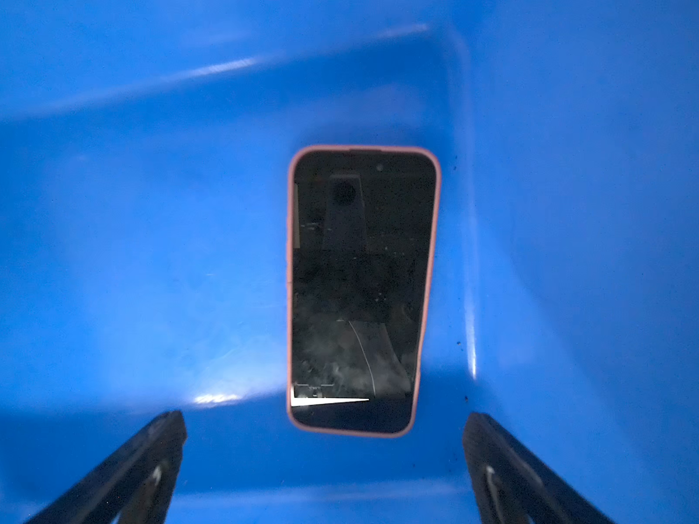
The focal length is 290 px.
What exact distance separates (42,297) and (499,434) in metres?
0.244

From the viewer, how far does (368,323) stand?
16.2 centimetres

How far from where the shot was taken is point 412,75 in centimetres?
14.6

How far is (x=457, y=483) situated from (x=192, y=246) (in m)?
0.202

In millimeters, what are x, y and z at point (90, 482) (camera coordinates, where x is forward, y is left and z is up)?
(58, 55, -44)

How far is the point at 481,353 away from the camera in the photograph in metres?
0.169

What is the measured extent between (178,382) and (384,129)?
182 mm

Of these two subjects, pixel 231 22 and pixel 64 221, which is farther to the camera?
pixel 64 221

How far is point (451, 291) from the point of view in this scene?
0.548ft

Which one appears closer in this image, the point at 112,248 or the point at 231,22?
the point at 231,22

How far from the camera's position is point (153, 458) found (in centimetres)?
7.2

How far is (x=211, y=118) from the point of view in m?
0.148

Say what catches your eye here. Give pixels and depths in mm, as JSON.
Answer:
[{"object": "pink-edged phone", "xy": [360, 281], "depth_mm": 157}]

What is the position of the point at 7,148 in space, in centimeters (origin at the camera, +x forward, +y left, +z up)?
(14.8, 19.1, 5.9)

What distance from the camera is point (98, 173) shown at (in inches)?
5.94

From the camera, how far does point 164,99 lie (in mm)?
146

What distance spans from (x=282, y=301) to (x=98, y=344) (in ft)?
0.391
